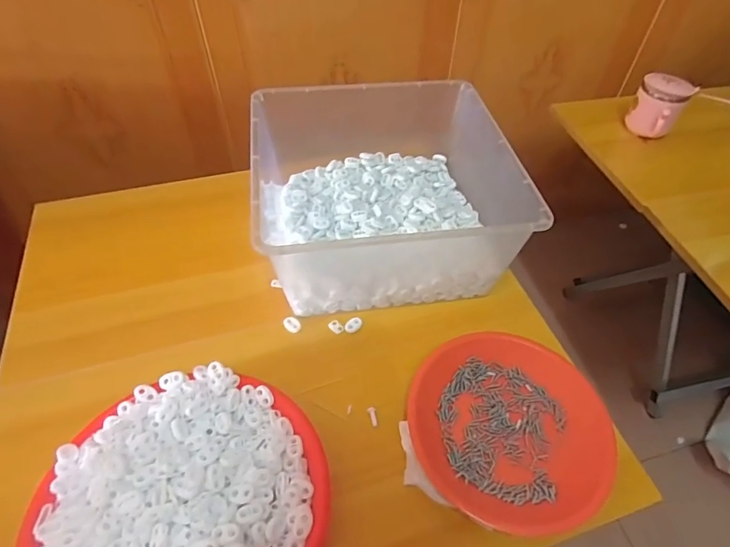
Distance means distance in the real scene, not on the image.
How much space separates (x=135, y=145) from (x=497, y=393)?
0.740 m

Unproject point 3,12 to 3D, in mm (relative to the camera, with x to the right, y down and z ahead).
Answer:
(-494, -359, 629)

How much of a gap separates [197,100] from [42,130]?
0.826ft

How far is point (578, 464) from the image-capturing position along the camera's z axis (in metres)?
0.420

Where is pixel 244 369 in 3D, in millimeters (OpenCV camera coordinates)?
(-142, 113, 531)

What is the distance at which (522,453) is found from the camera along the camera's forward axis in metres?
0.435

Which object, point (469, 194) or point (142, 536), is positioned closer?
point (142, 536)

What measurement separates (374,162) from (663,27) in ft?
2.288

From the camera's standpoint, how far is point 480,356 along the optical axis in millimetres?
495

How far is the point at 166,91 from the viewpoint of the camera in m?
0.768

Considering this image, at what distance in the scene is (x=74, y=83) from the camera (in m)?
0.725

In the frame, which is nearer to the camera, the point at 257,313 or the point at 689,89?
the point at 257,313

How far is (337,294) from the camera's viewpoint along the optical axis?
1.669 feet

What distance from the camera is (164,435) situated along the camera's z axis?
406mm

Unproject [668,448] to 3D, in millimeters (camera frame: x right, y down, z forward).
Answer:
(638, 367, 924)

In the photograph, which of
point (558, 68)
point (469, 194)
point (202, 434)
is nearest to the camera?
point (202, 434)

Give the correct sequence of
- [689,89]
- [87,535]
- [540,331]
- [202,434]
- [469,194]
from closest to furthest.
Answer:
[87,535]
[202,434]
[540,331]
[469,194]
[689,89]

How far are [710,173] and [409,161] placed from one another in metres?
0.589

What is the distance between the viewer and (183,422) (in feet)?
1.357

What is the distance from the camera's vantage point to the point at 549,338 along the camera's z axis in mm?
532

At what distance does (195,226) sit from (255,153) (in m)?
0.180

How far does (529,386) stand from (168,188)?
57.0cm

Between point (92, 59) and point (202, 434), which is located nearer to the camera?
point (202, 434)
